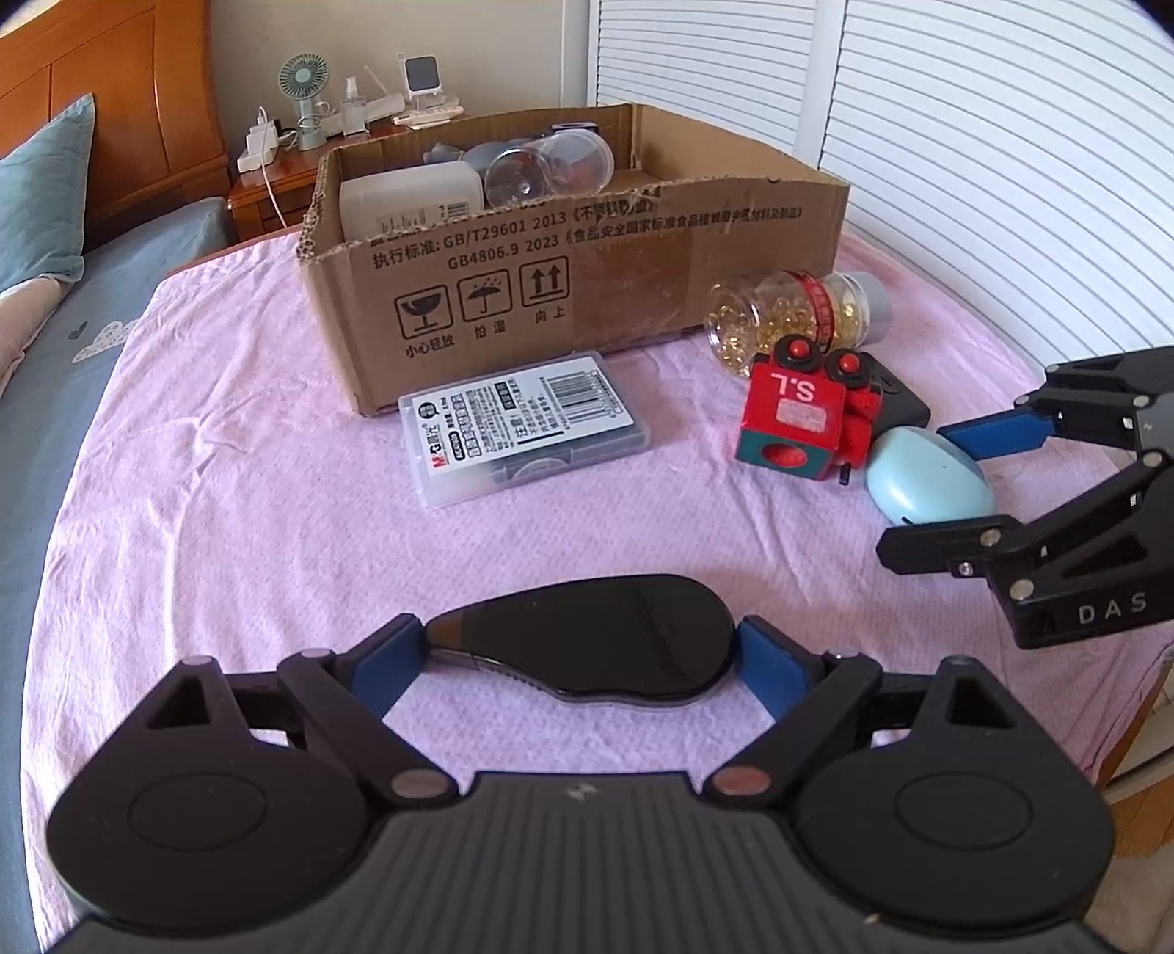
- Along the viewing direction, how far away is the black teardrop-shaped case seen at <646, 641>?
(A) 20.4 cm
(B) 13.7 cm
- B
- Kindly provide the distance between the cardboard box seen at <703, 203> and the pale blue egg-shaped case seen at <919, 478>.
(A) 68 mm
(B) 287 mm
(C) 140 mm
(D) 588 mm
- C
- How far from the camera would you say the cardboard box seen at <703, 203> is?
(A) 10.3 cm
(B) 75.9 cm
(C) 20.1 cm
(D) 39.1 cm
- C
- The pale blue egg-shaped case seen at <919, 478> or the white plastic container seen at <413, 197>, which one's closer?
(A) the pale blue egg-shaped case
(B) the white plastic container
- A
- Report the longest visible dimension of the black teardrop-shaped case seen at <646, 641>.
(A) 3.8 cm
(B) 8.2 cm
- B
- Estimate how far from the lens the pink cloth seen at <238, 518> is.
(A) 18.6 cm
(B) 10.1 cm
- A
